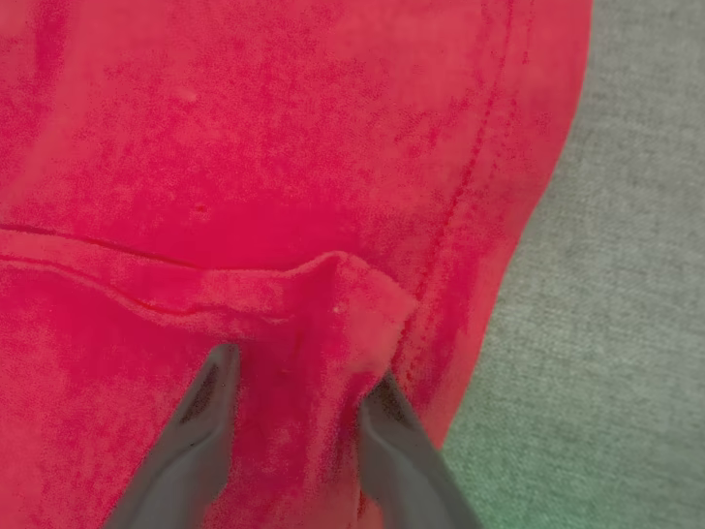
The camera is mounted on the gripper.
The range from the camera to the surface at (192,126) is 11 centimetres.
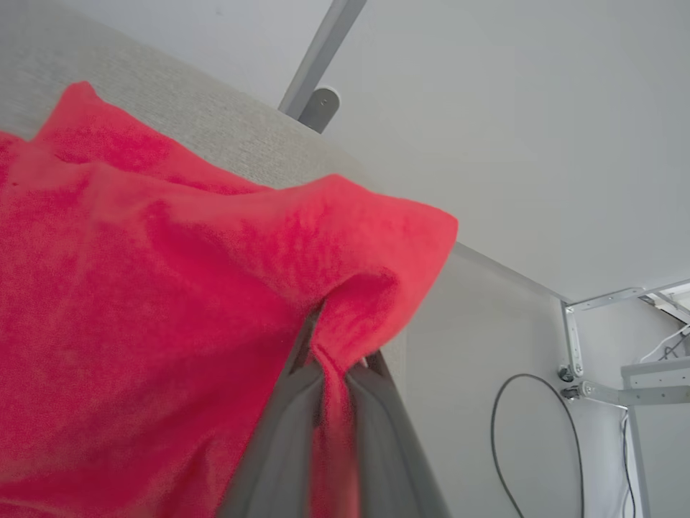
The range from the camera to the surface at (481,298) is 95 centimetres.
